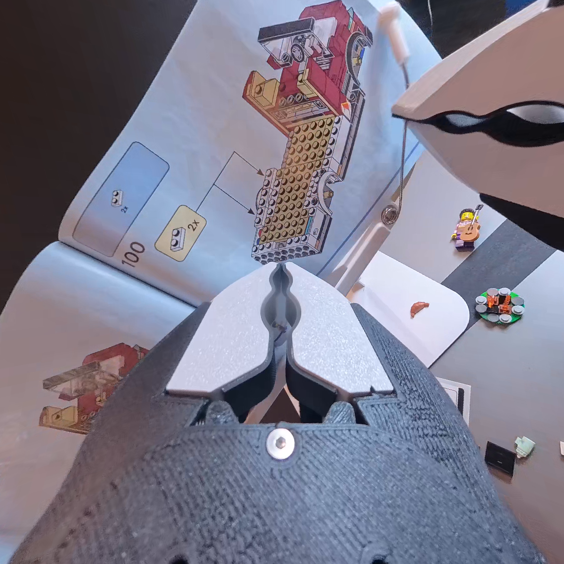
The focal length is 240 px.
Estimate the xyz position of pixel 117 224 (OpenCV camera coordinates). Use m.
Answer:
(-0.075, -0.026, 0.108)

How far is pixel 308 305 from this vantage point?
94 millimetres

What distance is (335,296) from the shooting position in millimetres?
100

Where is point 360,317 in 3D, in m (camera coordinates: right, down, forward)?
(0.030, 0.013, 0.089)

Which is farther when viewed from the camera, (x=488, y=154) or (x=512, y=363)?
(x=512, y=363)

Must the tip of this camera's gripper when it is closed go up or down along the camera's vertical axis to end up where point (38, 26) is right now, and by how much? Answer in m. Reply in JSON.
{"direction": "up", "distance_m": 0.084}

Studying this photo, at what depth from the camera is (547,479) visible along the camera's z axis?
6.49 inches

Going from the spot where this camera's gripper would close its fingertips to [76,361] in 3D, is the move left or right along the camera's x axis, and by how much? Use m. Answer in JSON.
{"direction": "left", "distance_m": 0.097}

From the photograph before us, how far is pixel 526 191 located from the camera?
0.298ft

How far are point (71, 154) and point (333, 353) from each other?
131mm

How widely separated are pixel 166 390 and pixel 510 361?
26.2cm

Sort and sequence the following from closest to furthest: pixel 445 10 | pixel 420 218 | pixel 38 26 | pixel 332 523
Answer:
pixel 332 523 < pixel 38 26 < pixel 420 218 < pixel 445 10

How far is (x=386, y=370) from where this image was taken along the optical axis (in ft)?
0.229

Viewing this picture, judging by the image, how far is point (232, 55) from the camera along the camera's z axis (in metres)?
0.105

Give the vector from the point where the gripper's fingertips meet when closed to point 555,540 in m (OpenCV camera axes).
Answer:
(0.179, 0.177, 0.010)

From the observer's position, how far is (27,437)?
11.9cm

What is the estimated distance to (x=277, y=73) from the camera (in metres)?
0.112

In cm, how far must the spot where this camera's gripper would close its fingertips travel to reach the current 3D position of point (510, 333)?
21.3

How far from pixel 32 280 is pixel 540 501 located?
0.327 meters

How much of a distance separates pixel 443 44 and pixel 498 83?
2.057 m

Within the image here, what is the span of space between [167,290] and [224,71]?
106 millimetres

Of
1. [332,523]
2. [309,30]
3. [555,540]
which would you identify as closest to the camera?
[332,523]

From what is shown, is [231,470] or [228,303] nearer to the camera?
[231,470]

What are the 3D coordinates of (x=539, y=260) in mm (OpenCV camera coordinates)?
(227, -19, 208)

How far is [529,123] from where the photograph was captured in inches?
3.54

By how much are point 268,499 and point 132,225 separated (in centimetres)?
11.5

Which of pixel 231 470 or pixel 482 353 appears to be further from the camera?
pixel 482 353
